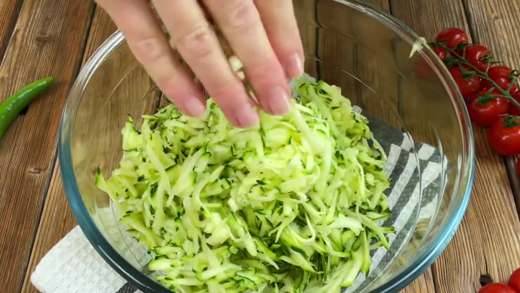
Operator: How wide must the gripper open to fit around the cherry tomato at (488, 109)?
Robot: roughly 1.1 inches
